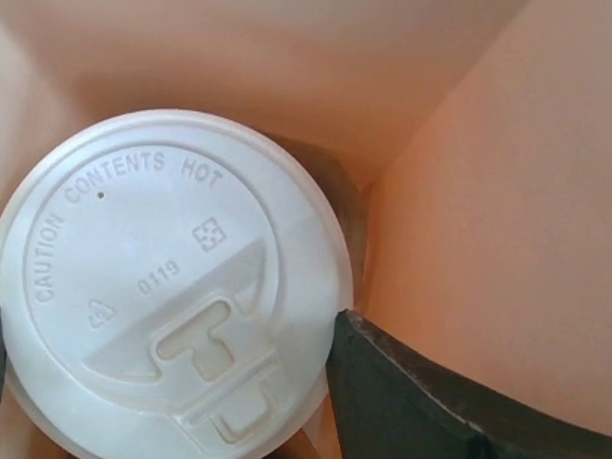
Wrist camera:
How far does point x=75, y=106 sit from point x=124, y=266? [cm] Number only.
6
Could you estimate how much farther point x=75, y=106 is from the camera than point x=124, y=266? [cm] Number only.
3
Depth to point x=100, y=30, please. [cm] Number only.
15
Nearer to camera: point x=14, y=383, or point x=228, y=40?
point x=14, y=383
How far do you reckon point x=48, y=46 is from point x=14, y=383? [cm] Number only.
8
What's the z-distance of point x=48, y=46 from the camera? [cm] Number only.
15
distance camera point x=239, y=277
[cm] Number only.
14
